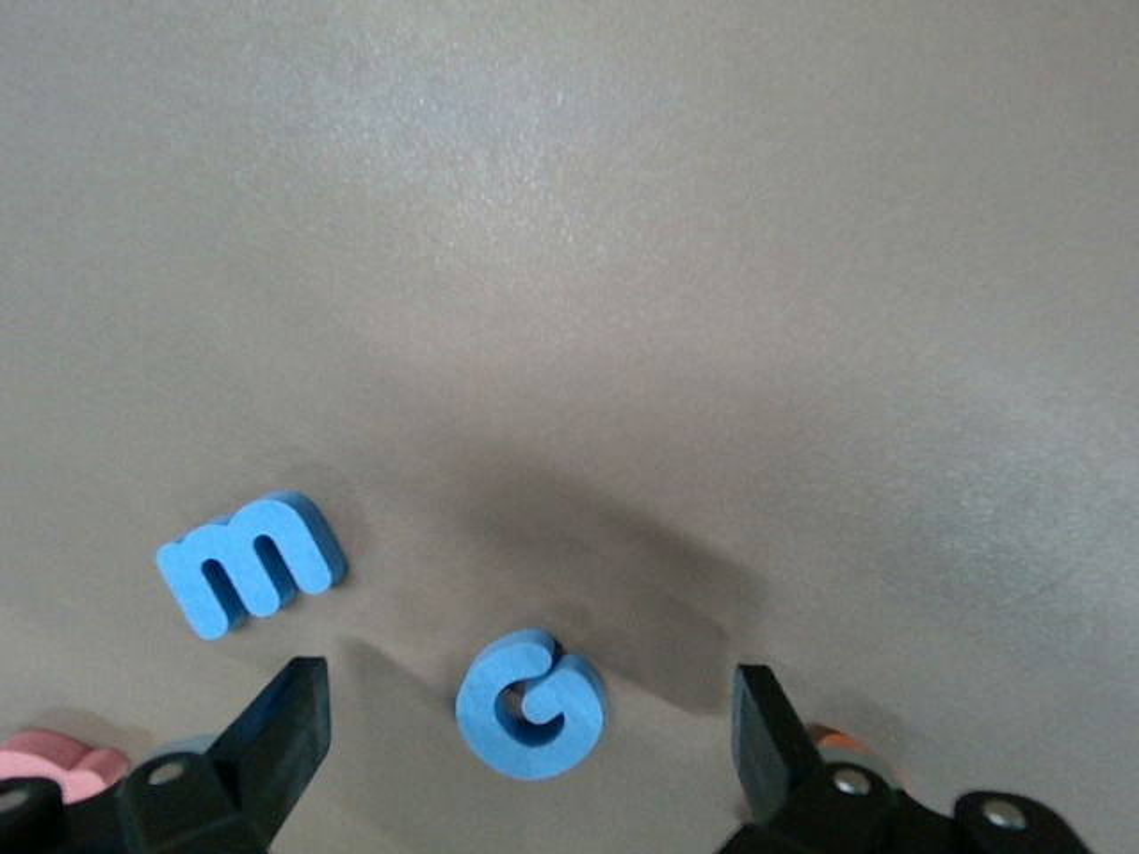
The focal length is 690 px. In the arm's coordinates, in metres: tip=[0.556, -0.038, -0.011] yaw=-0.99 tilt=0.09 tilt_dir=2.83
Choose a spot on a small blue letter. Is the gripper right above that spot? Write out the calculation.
Small blue letter: at (536, 746)
Spot straight below the gripper: (531, 695)
Offset right in the image ≈ 0.003 m
Offset up in the image ≈ -0.005 m
Image right, in the arm's axes = (cos(yaw), sin(yaw)) = (cos(-0.99), sin(-0.99)) = (0.549, -0.836)
Image up, in the arm's axes = (-sin(yaw), cos(yaw)) = (0.836, 0.549)
Move = offset right × image right + offset up × image up = 0.003 × (0.549, -0.836) + (-0.005) × (0.836, 0.549) = (-0.003, -0.005) m
New position = tip + move = (0.556, -0.038) + (-0.003, -0.005) = (0.553, -0.043) m
Length of the move = √((-0.003)² + (-0.005)²) = 0.006 m
Lined up (within 0.02 m)? 0.006 < 0.02, so yes
